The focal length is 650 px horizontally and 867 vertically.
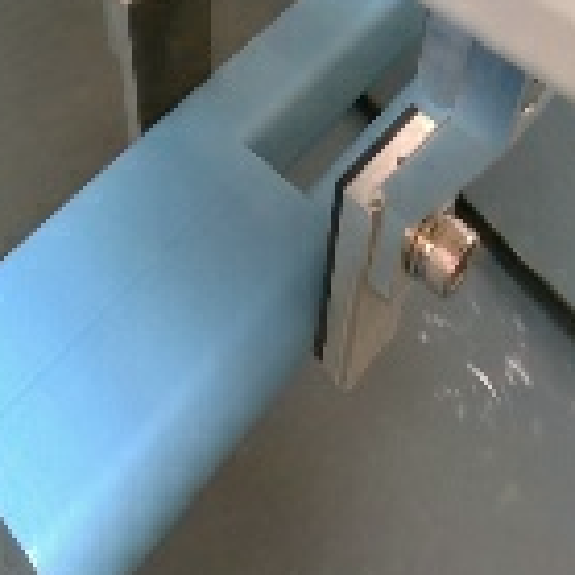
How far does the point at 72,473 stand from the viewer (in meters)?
0.107

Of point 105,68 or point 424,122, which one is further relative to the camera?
point 105,68

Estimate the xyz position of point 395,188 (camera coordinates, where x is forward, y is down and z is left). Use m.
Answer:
(0.113, -0.012, -0.018)

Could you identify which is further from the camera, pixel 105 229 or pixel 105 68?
pixel 105 68

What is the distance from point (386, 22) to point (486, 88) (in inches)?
2.88

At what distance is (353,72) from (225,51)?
0.135 metres

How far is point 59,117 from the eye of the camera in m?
0.259

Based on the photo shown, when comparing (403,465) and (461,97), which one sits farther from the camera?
(403,465)

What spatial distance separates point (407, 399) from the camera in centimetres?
24.6

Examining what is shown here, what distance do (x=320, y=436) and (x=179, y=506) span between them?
120 mm

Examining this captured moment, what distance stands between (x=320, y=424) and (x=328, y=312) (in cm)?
11.1

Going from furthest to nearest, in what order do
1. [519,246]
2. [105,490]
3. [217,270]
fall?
[519,246], [217,270], [105,490]

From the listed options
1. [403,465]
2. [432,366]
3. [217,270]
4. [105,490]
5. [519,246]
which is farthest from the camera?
[519,246]

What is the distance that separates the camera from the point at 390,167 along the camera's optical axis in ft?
0.379

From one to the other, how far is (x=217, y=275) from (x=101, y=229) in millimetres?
26

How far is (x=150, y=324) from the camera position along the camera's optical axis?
123 millimetres

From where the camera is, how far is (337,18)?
175 mm

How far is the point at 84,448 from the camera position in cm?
10.9

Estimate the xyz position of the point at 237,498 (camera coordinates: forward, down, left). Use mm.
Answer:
(216, 54, 17)

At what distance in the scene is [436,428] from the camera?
241 mm

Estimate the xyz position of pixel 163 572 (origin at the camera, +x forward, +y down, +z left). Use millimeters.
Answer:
(199, 68, 40)

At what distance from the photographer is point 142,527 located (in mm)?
111

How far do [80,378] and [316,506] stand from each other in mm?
121
